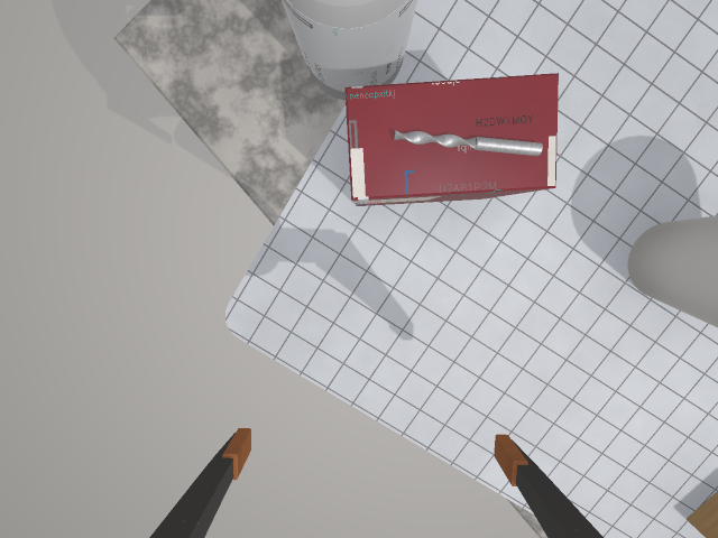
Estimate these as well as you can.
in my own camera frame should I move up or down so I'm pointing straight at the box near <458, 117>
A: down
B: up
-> B
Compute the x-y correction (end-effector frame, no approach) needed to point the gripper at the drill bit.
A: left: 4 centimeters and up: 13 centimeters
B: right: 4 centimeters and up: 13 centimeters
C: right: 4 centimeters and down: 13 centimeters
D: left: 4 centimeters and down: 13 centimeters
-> B
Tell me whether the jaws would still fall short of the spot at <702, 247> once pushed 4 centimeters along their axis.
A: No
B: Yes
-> A
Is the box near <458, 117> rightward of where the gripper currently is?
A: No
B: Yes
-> B
